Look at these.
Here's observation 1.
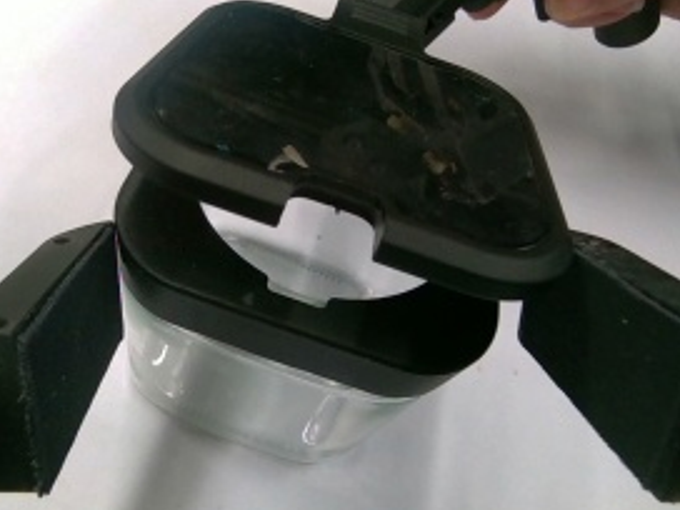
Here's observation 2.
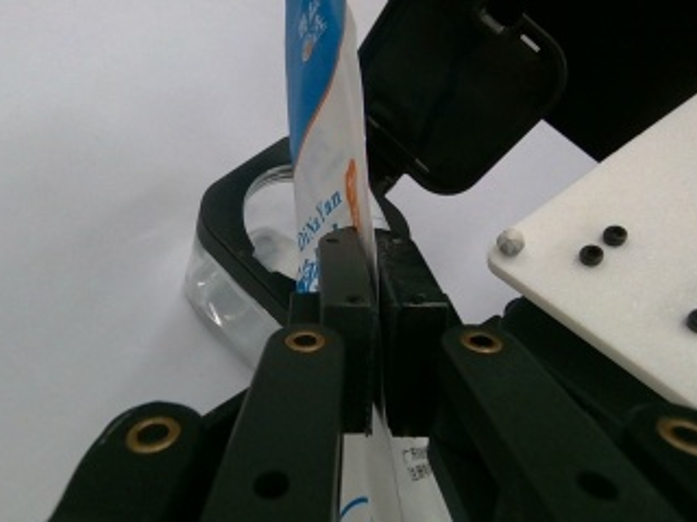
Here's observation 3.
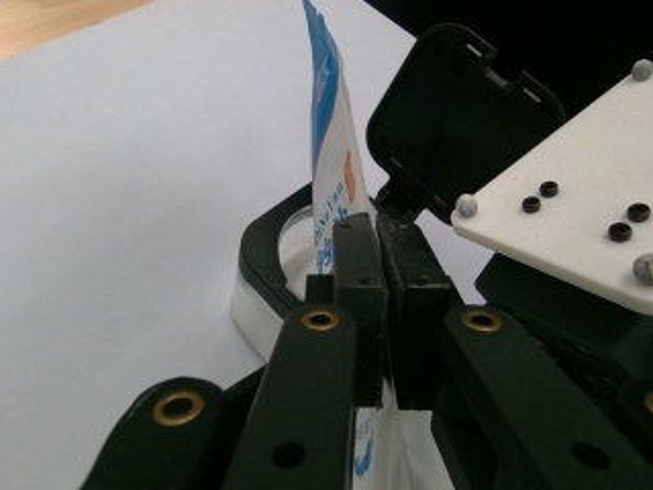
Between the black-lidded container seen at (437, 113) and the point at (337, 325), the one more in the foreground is the point at (337, 325).
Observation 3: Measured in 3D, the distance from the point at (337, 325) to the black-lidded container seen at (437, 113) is 149 mm.
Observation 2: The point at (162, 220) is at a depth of 253 mm.
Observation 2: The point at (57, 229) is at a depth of 229 mm.
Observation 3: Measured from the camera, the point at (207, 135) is 320 mm away.
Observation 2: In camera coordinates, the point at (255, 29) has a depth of 352 mm.
